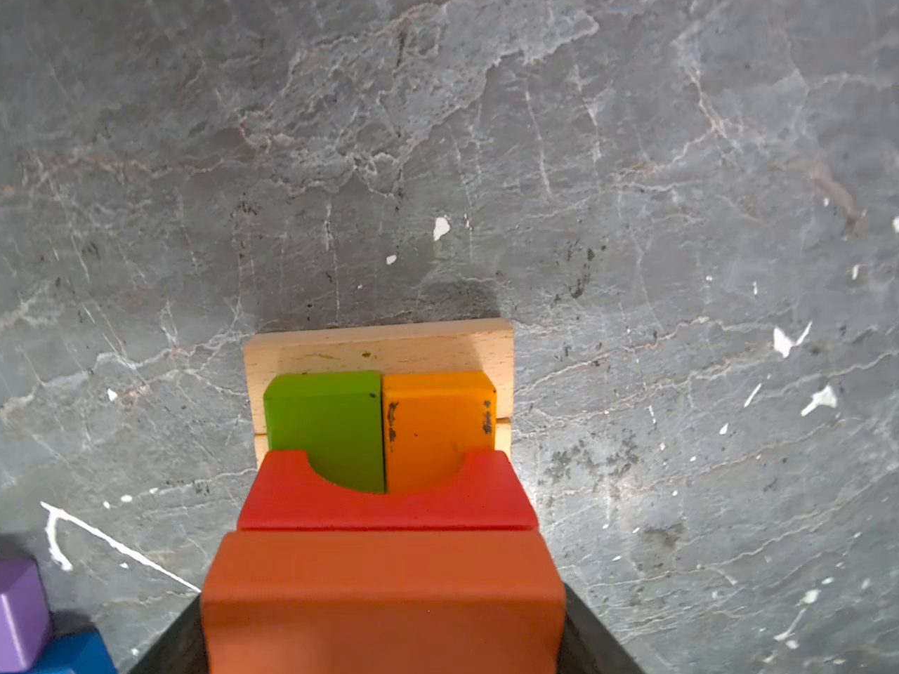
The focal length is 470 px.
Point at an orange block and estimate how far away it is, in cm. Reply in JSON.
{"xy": [436, 422], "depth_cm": 12.0}
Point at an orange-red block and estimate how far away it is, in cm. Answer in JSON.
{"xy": [382, 625], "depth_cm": 7.9}
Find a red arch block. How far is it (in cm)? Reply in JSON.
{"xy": [382, 510], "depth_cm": 9.7}
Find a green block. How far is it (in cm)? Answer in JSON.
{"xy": [324, 422], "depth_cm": 12.0}
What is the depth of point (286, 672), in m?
0.080
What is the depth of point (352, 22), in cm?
12.3
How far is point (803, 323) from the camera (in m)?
0.144
